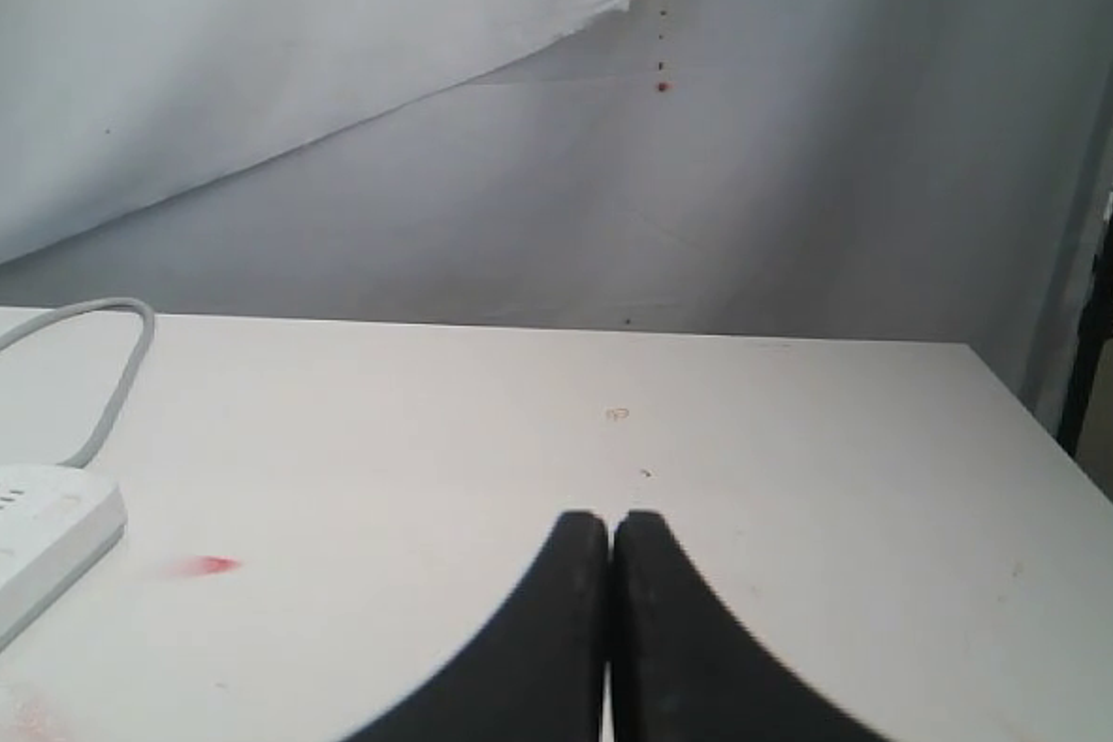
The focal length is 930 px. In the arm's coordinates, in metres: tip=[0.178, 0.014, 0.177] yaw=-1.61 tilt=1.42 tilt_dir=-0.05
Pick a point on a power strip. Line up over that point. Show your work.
Power strip: at (61, 516)
Spot straight below the gripper: below the image
Offset right in the image ≈ -0.229 m
Offset up in the image ≈ 0.249 m
Image right, in the arm's axes = (cos(yaw), sin(yaw)) = (cos(-1.61), sin(-1.61)) = (-0.039, -0.999)
Image up, in the arm's axes = (-sin(yaw), cos(yaw)) = (0.999, -0.039)
Move = offset right × image right + offset up × image up = -0.229 × (-0.039, -0.999) + 0.249 × (0.999, -0.039) = (0.258, 0.219) m
Goal = tip + move = (0.178, 0.014) + (0.258, 0.219) = (0.436, 0.233) m
Length of the move = √(0.258² + 0.219²) = 0.338 m
Lined up before the move (within 0.02 m)? 0.338 ≥ 0.02, so no
